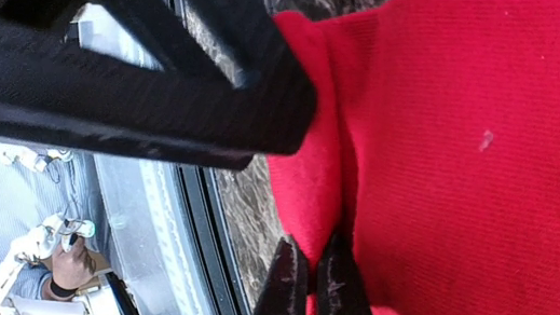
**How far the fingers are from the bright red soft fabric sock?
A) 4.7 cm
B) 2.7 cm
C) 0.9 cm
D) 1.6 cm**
A) 4.7 cm

